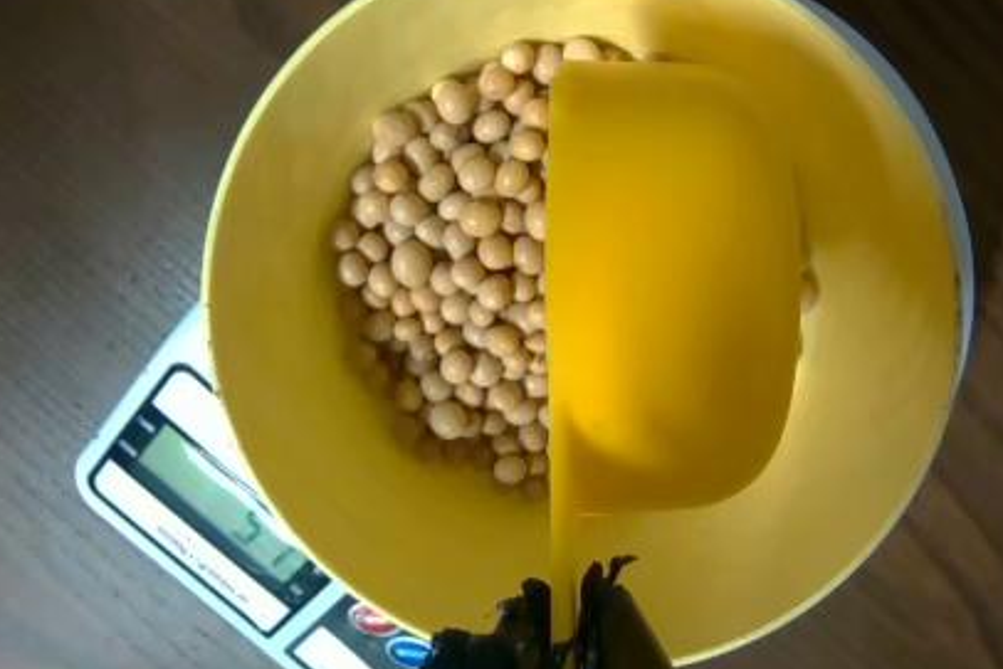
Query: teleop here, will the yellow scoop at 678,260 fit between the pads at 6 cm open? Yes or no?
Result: yes
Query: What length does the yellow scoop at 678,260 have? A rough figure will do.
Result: 5 cm
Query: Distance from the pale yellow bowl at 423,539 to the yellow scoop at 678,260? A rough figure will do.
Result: 9 cm
